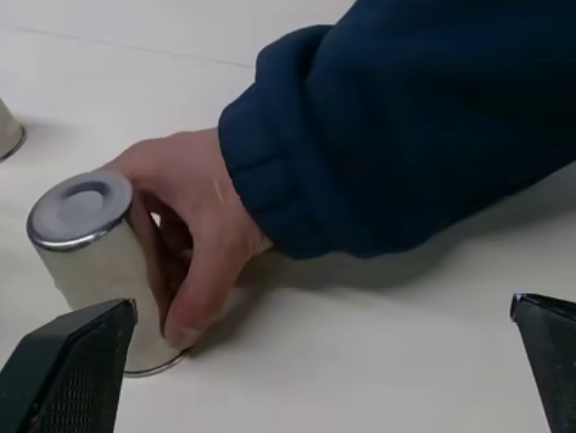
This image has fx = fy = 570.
- So how far away from us is the point at (542, 315) in this picture?
- 94 millimetres
- So how far away from us is the point at (207, 376) in this picture?
- 247 millimetres
- So how far away from us is the point at (448, 33) in this picture?
- 198 millimetres
- So how far away from us is the point at (486, 186) in this picture?
- 224 millimetres
- So how far away from us is the point at (562, 0) in this picture?
- 188 millimetres
- So how far away from us is the point at (62, 341) in this picture?
- 74 millimetres
